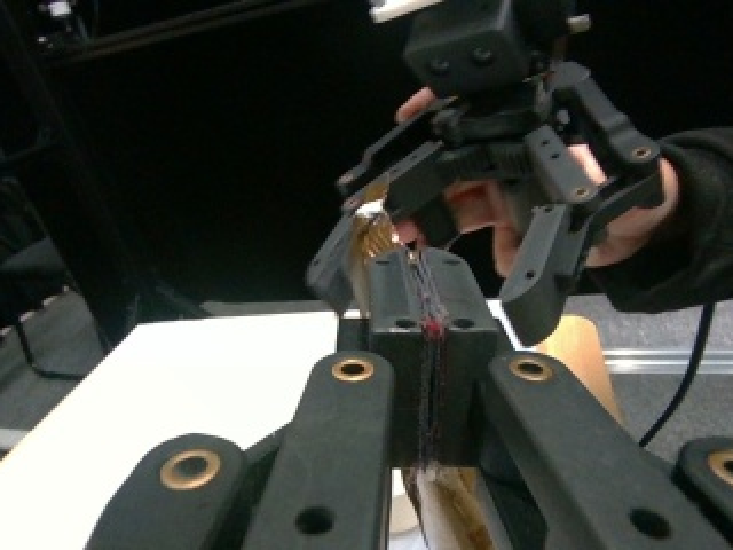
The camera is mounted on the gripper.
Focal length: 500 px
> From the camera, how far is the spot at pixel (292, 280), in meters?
1.305 meters
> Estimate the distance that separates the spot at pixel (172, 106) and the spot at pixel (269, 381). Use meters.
0.898 meters
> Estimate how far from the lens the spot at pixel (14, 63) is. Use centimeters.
114.9 centimeters
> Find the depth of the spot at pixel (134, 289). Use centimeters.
141.9 centimeters
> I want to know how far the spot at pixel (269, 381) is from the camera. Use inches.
19.7 inches
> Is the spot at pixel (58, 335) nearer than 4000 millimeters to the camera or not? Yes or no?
yes
